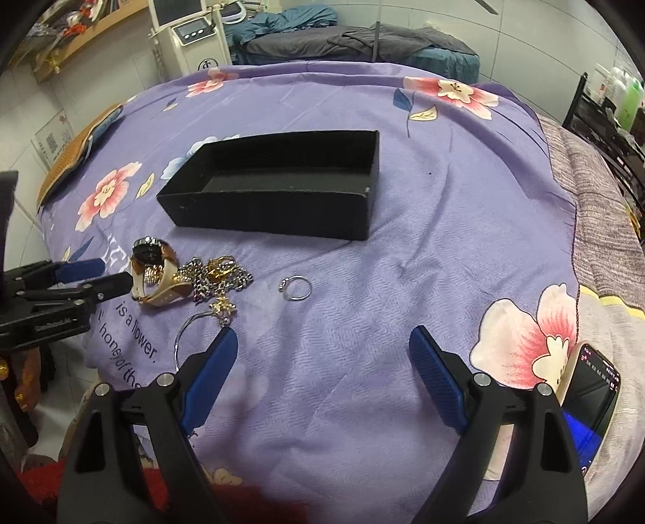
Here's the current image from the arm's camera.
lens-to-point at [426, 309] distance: 13.5 cm
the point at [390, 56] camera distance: 60.7 cm
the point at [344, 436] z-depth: 10.3 cm
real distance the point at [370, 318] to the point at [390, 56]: 89.0 cm
